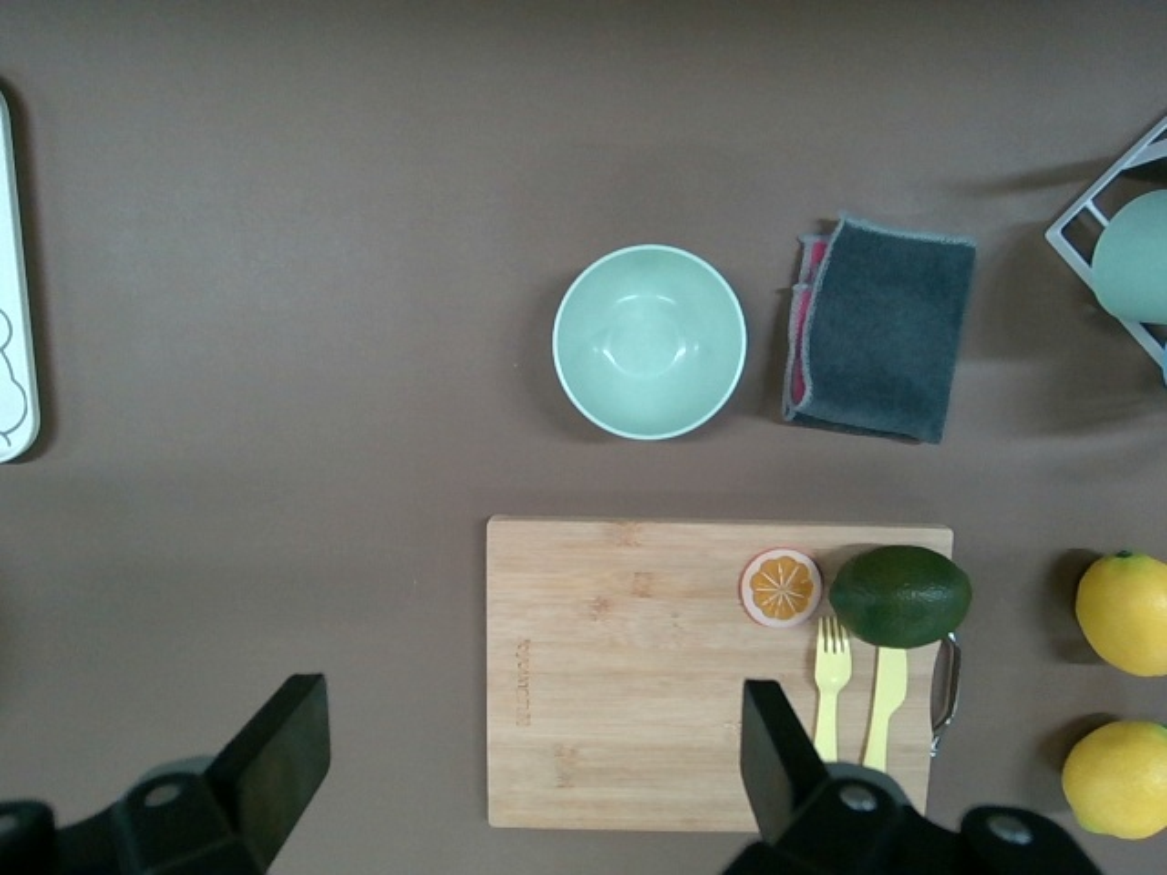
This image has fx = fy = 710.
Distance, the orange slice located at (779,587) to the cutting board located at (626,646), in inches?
4.6 inches
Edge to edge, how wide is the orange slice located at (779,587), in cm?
5.8 centimetres
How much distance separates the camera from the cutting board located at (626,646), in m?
0.506 metres
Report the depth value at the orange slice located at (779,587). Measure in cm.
49.5 centimetres
